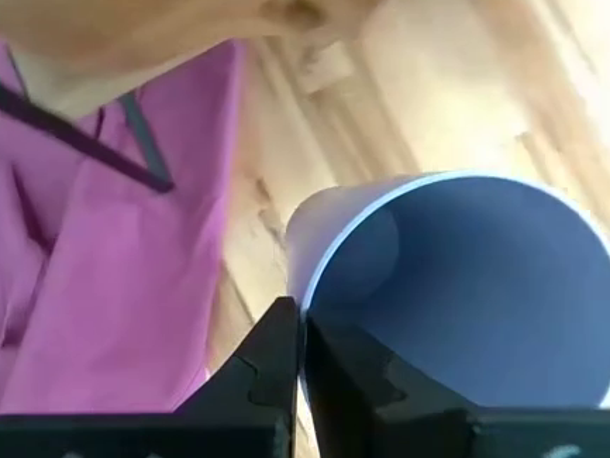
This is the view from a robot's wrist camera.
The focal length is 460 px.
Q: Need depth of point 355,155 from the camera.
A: Point 355,155 sits about 12.3 in away.
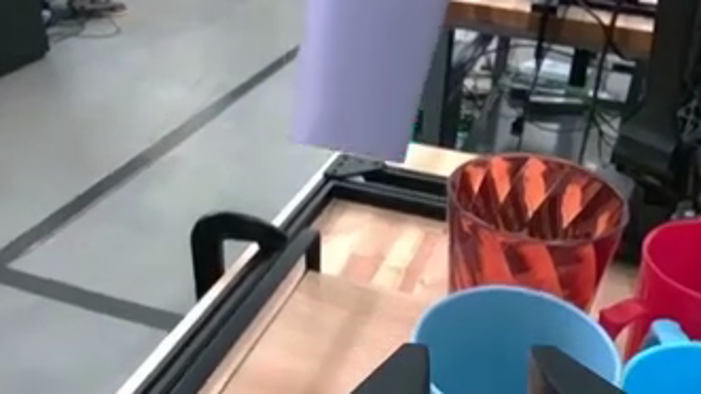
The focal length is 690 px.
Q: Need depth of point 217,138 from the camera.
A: Point 217,138 sits about 121.7 in away.
